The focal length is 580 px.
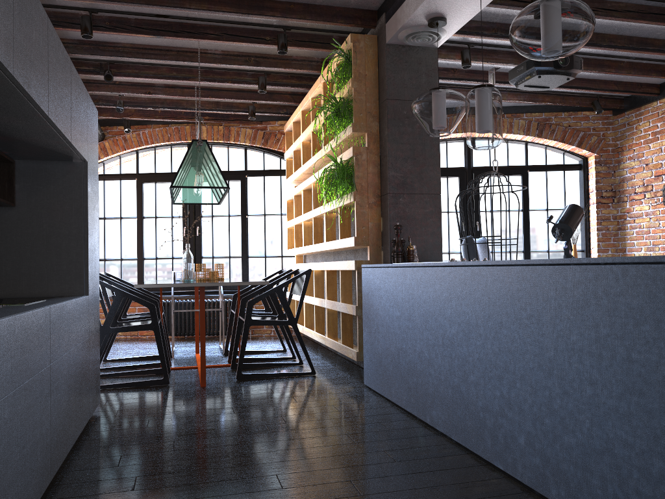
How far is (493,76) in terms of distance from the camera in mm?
5610

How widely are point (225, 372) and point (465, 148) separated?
4305 millimetres

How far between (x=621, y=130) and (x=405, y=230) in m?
4.15

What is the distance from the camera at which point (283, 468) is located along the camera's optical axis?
2383 mm

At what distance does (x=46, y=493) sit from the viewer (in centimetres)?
215

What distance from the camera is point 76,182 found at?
309cm

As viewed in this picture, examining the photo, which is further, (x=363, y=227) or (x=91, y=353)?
(x=363, y=227)

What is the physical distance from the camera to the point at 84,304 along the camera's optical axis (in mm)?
2953

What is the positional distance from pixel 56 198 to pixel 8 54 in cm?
150

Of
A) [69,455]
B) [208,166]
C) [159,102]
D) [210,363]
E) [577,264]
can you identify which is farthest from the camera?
[159,102]

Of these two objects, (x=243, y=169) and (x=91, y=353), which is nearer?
(x=91, y=353)

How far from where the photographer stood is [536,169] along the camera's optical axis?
23.6 ft

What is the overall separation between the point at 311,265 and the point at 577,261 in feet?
12.6

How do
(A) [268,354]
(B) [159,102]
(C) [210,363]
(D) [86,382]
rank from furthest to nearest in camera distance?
(B) [159,102]
(A) [268,354]
(C) [210,363]
(D) [86,382]

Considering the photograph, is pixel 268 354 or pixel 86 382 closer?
pixel 86 382

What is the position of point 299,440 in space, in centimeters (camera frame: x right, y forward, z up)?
(-16, 275, -90)

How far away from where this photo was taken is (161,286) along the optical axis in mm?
3881

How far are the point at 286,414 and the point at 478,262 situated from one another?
4.89 feet

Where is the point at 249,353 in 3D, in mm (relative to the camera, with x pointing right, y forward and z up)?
(-801, 5570, -972)

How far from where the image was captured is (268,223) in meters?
44.5

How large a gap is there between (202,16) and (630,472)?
4044 mm

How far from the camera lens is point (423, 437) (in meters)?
2.77

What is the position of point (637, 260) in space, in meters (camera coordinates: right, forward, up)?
(0.84, 1.58, -0.02)
